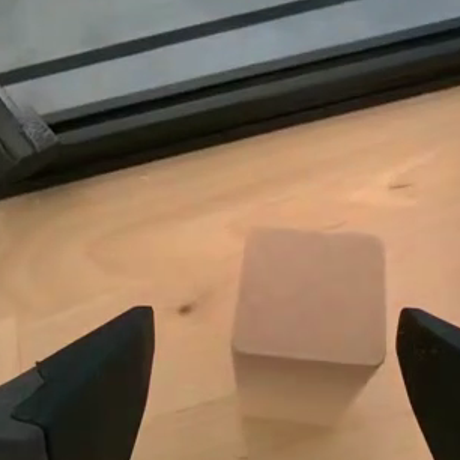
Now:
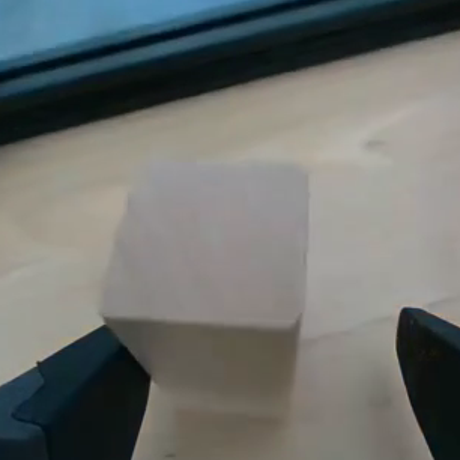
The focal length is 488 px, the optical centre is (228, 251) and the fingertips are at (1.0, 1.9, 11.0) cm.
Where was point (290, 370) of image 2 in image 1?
[355, 392]
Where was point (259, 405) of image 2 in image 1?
[318, 417]
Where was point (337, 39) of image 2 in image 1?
[362, 92]
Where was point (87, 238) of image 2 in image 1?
[154, 269]
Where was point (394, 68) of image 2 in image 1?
[413, 117]
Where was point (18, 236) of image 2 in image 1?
[93, 267]
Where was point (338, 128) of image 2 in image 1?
[365, 172]
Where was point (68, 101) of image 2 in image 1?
[130, 145]
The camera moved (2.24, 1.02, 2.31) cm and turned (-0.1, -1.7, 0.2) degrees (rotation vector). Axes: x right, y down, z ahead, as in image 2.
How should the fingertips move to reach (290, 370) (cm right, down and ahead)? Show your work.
Same point in image 1: (355, 392)
Lens distortion: small
Without the rotation = (355, 392) rotated by (0.1, 1.7, -0.2) degrees = (371, 392)
Disparity in x = 371 - 290 = 81 px
Pixels from centre = 371 - 228 = 143 px
Depth = (focal length × move right - pixels from centre × move ahead) / disparity = (488 × 2.24 - 143 × 2.31) / 81 = (1093.12 - 330.33) / 81 = 762.79 / 81 = 9.4 cm
Right of the camera = (x - centre x) × depth / focal length = (290 - 228) × 9.4 / 488 = 1.2 cm
Down from the camera = (y - centre y) × depth / focal length = (370 - 251) × 9.4 / 488 = 2.3 cm
From the fingertips = (right, down, depth) - fingertips = (1.2, 2.3, 9.4) - (1.0, 1.9, 11.0) = (0.2, 0.4, -1.6) cm
Is that point where the fingertips would close? yes
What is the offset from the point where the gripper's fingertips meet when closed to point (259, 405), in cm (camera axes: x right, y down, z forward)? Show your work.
Same point in image 1: (318, 417)
Lens distortion: small
Without the rotation = (318, 417) rotated by (0.1, 1.7, -0.2) degrees = (334, 417)
Disparity in x = 334 - 259 = 75 px
Pixels from centre = 334 - 228 = 106 px
Depth = (focal length × move right - pixels from centre × move ahead) / disparity = (488 × 2.24 - 106 × 2.31) / 75 = (1093.12 - 244.86) / 75 = 848.26 / 75 = 11.3 cm
Right of the camera = (x - centre x) × depth / focal length = (259 - 228) × 11.3 / 488 = 0.7 cm
Down from the camera = (y - centre y) × depth / focal length = (405 - 251) × 11.3 / 488 = 3.6 cm
From the fingertips = (right, down, depth) - fingertips = (0.7, 3.6, 11.3) - (1.0, 1.9, 11.0) = (-0.3, 1.7, 0.3) cm
Is that point where the fingertips would close? maybe
